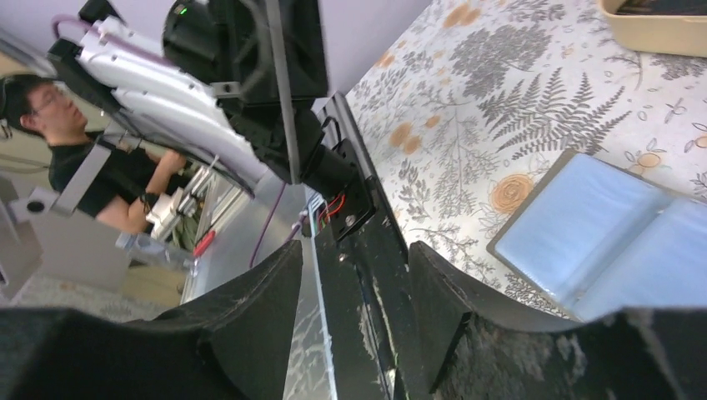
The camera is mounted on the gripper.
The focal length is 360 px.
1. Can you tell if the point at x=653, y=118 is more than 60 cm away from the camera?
nope
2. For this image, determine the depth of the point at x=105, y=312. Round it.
Looks like 191 cm.
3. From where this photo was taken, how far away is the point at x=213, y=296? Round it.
It's about 9 cm away.
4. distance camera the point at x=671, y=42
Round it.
Maybe 26 cm.
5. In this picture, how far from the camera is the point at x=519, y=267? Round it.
The depth is 26 cm.
